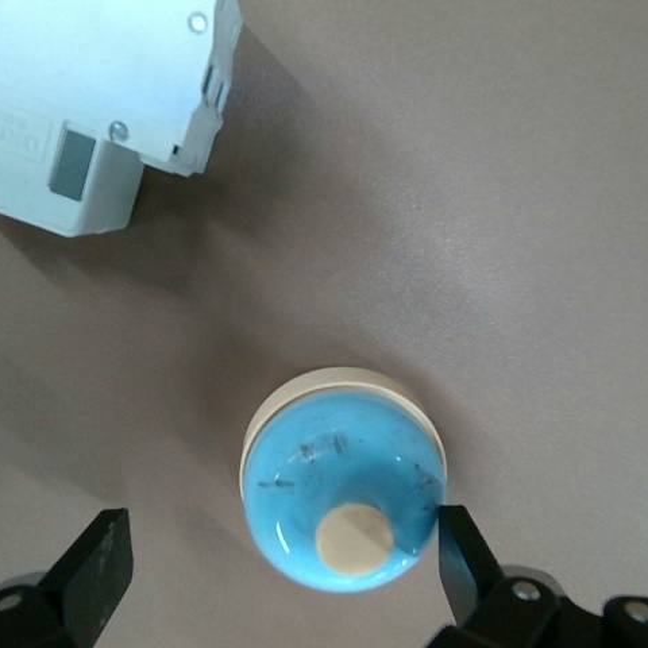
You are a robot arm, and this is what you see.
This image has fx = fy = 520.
[request] Before I do anything, I need to know how wide the blue bell is. (in centimeters)
[reply] 5.7 centimeters.
[request] Please tell me the depth of the blue bell as seen from the camera. (in centimeters)
[reply] 13.0 centimeters.
